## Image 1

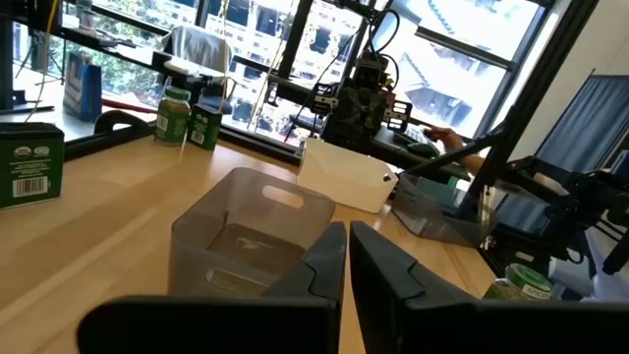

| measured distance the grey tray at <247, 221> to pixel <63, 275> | 20.9 cm. |
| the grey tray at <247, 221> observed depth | 44.3 cm. |
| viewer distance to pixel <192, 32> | 295.2 cm. |
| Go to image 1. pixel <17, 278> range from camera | 26.4 cm. |
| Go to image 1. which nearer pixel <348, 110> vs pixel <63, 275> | Pixel <63, 275>. |
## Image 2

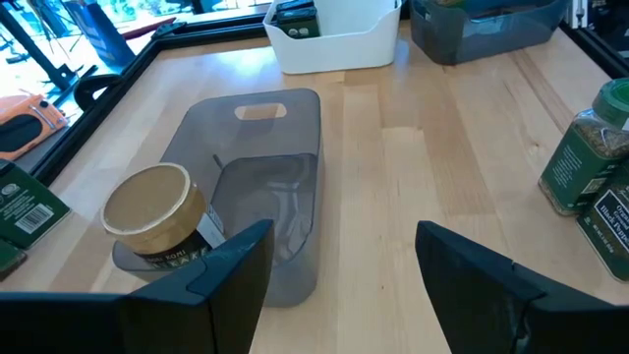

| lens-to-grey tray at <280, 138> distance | 36.5 cm. |
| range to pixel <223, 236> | 24.5 cm. |
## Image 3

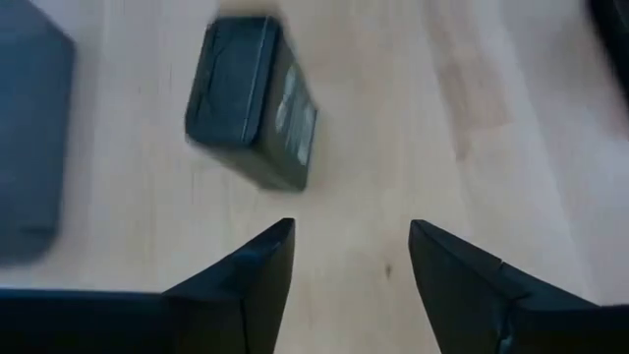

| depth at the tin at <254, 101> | 11.4 cm. |
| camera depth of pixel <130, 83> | 22.6 cm. |
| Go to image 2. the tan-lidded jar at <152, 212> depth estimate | 20.6 cm. |
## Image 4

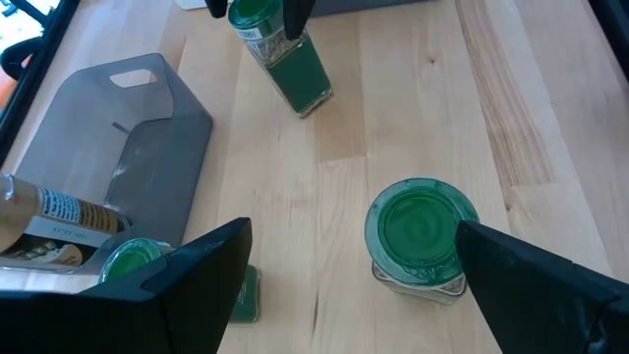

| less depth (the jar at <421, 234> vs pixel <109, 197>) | The jar at <421, 234>. |
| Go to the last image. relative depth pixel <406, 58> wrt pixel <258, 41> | 6.8 cm. |
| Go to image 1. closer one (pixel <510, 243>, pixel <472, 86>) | Pixel <510, 243>. |
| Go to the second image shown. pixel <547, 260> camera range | 25.5 cm. |
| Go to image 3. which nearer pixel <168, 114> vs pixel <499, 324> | Pixel <499, 324>. |
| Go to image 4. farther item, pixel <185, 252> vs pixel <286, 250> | Pixel <286, 250>. |
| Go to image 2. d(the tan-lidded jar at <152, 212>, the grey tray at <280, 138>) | 18.6 cm. |
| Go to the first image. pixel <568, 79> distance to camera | 224.5 cm. |
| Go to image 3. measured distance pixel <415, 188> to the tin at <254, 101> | 10.8 cm. |
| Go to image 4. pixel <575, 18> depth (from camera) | 25.5 cm. |
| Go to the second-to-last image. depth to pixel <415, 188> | 18.1 cm. |
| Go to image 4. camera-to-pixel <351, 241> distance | 24.1 cm. |
